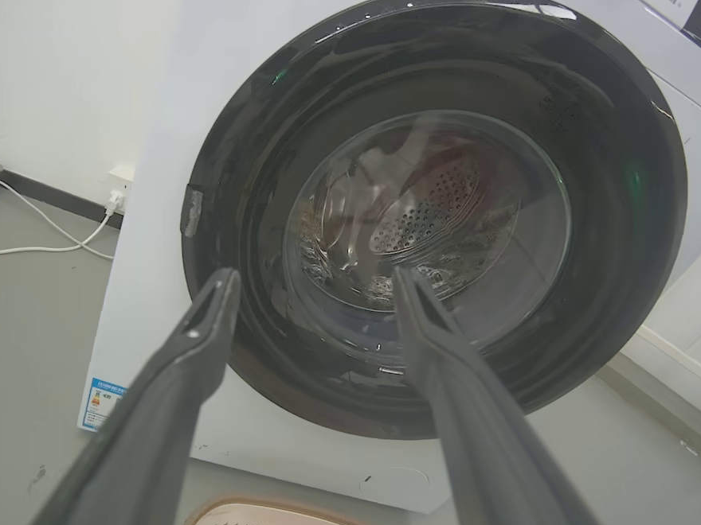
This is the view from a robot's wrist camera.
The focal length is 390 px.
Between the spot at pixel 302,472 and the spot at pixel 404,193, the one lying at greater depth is the spot at pixel 302,472.
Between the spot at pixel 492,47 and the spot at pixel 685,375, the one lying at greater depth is the spot at pixel 685,375.
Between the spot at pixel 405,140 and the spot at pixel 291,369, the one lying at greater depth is the spot at pixel 291,369.
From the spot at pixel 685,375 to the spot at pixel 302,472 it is 1686 mm.
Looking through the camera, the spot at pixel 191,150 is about 362 mm away.
